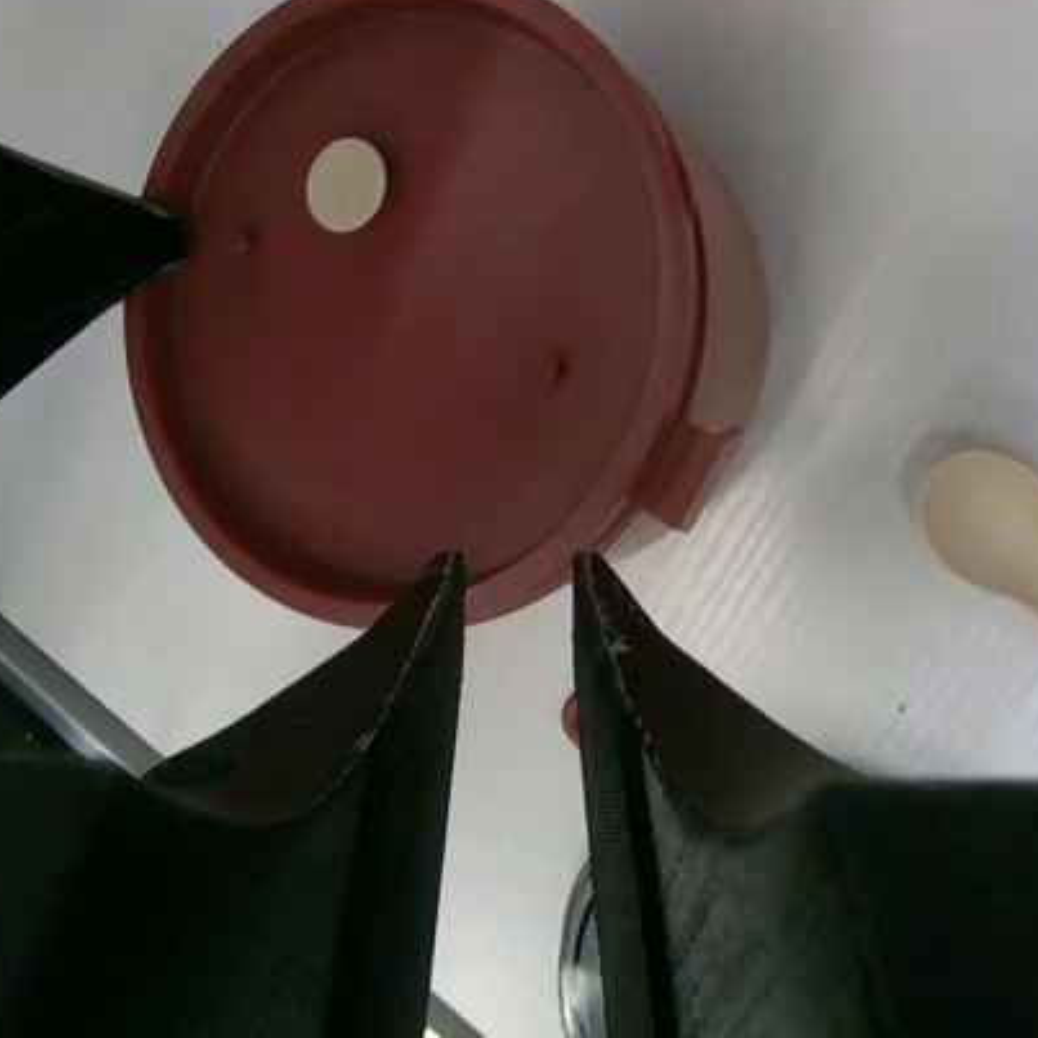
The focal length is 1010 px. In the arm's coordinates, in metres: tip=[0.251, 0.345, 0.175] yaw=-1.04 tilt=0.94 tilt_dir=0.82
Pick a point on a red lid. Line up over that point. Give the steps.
Red lid: at (454, 374)
Going straight down, the gripper lands at: (622, 531)
Gap right in the image ≈ -0.040 m
Gap up in the image ≈ 0.033 m
Image right, in the arm's axes = (cos(yaw), sin(yaw)) = (cos(-1.04), sin(-1.04)) = (0.506, -0.862)
Image up, in the arm's axes = (-sin(yaw), cos(yaw)) = (0.862, 0.506)
Move = gap right × image right + gap up × image up = -0.040 × (0.506, -0.862) + 0.033 × (0.862, 0.506) = (0.008, 0.051) m
Goal = tip + move = (0.251, 0.345) + (0.008, 0.051) = (0.259, 0.396) m
Distance to move = √(0.008² + 0.051²) = 0.052 m
Already lined up (within 0.02 m)? 0.052 ≥ 0.02, so no
